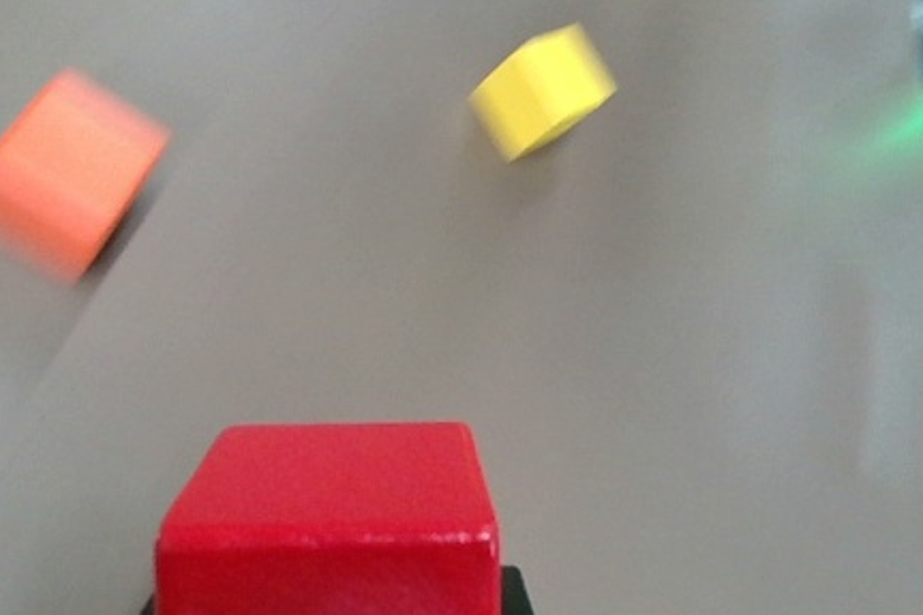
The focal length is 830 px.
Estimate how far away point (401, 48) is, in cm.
50.0
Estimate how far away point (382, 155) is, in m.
0.463
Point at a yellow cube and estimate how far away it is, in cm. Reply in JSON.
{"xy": [551, 82], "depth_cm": 48.0}
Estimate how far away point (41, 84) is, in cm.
37.7
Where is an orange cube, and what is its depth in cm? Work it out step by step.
Pixel: (61, 178)
Endpoints: (3, 136), (125, 212)
Size in the image = √((125 - 3)² + (212 - 136)²) = 144 px
True size ≈ 5.3 cm
Distance from the camera = focal length · true size / size in the image = 830 · 5.3 / 144 = 30.5 cm
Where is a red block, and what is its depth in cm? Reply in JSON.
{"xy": [328, 575], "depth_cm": 11.4}
